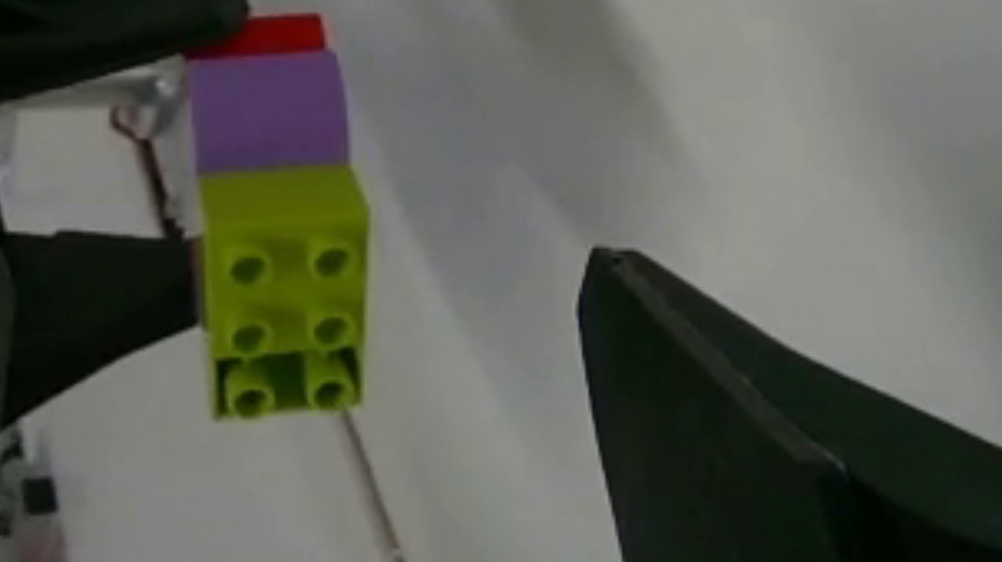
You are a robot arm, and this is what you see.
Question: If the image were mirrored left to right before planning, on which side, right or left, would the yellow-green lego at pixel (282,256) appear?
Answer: right

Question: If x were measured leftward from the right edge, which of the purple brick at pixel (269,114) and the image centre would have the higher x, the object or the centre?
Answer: the object

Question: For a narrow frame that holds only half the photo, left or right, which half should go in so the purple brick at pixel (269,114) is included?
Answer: left

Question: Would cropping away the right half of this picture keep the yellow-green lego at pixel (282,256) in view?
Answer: yes

